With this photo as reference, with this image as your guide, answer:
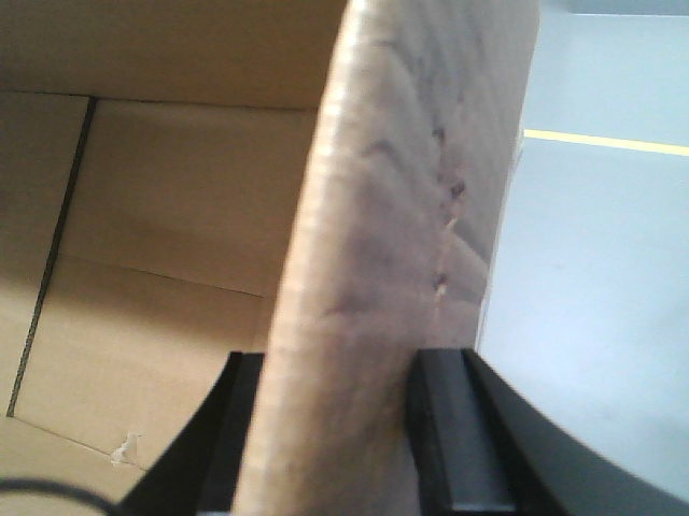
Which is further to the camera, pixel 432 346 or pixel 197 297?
pixel 197 297

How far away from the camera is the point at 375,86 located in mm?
75

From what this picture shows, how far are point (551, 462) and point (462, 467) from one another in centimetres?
1.2

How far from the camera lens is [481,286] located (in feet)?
0.584

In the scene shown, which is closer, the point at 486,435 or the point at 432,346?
the point at 486,435

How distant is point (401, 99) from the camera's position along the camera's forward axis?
83 mm

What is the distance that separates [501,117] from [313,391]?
11.6 centimetres

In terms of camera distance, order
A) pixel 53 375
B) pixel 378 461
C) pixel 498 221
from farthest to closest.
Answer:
pixel 53 375 → pixel 498 221 → pixel 378 461

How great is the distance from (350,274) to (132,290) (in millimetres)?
336

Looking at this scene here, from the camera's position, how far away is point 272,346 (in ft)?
0.227

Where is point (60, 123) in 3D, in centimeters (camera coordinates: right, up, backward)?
(-22.4, 9.4, -42.2)

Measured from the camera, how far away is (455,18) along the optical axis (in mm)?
102

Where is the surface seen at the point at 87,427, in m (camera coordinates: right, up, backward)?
(-0.175, -0.127, -0.364)

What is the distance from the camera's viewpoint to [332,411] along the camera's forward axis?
7.2cm

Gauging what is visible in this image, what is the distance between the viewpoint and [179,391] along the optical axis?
0.344 metres

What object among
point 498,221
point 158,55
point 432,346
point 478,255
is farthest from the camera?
point 158,55

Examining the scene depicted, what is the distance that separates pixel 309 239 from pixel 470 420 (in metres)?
0.040

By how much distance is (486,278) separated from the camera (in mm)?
181

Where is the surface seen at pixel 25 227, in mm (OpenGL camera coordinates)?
(-253, 11, -423)

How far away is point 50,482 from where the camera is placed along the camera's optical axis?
12.55 inches

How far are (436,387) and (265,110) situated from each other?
29.6 cm

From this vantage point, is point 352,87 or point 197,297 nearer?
point 352,87

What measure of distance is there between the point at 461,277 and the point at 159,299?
0.899 ft
